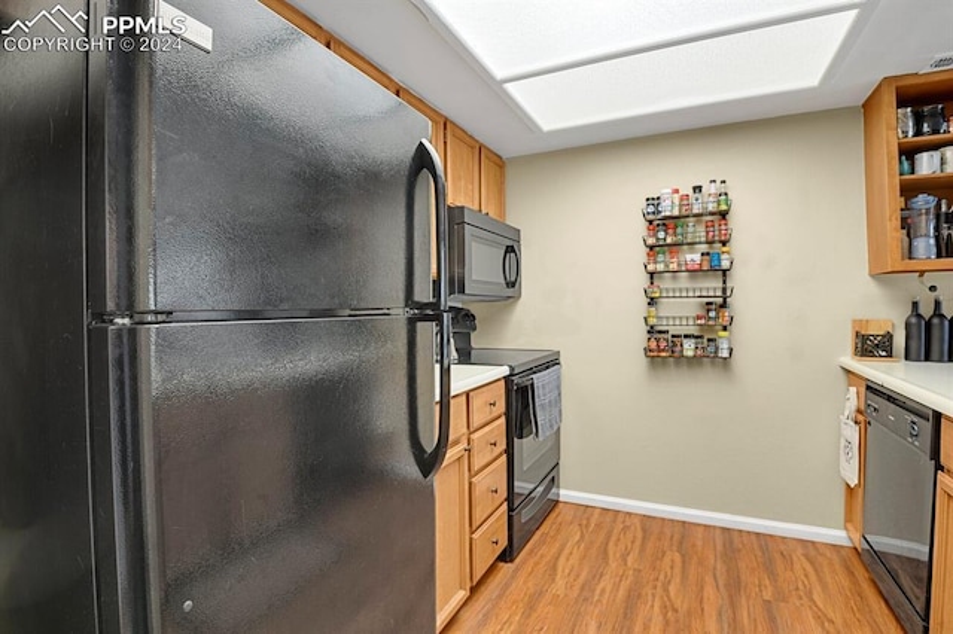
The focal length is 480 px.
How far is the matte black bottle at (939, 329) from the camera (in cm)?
220.3
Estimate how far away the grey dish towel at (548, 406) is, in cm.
259.8
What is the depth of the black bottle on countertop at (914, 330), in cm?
225.2
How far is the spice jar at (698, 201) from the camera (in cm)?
264.8
